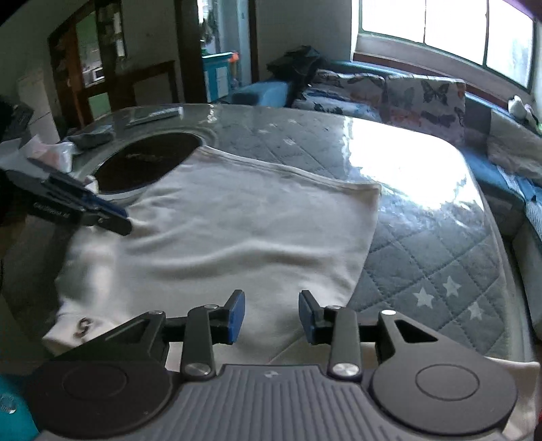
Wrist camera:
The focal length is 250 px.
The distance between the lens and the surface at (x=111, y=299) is 19.4 cm.
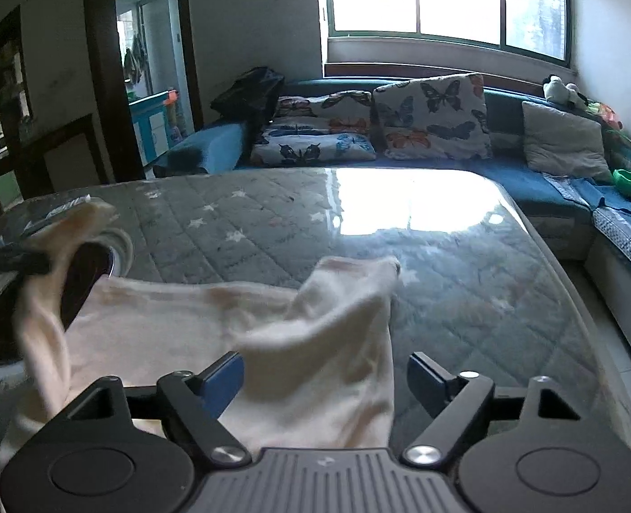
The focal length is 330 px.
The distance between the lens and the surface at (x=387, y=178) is 48.9 cm.
